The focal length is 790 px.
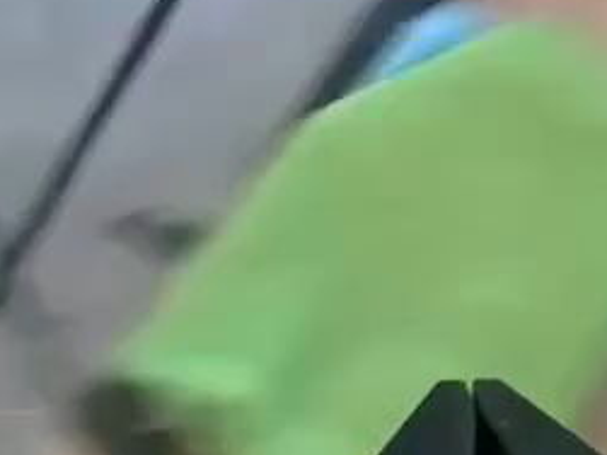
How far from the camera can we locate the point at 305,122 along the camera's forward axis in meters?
0.301

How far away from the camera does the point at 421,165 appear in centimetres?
27.7

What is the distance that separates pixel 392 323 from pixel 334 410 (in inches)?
1.62

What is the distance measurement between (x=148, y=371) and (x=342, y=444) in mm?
81

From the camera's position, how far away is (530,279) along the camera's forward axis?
0.802 ft

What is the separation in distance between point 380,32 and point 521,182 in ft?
0.346

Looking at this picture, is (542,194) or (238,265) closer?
(542,194)

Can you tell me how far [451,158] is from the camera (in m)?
0.271

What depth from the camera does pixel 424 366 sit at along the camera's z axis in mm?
268

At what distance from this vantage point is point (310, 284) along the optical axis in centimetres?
29.8

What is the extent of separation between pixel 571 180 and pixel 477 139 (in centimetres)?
3.7

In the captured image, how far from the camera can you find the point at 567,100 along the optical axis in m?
0.247

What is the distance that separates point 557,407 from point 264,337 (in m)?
0.115

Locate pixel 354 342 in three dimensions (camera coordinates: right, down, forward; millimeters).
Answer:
(19, 43, 288)

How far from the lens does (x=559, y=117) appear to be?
0.248 metres

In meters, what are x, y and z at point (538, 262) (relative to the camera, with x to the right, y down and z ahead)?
(0.075, 0.011, 0.245)

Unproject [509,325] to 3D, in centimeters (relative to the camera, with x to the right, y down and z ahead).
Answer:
(6.6, 3.2, 24.6)

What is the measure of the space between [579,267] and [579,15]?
108 millimetres

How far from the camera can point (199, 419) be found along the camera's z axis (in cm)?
30.8
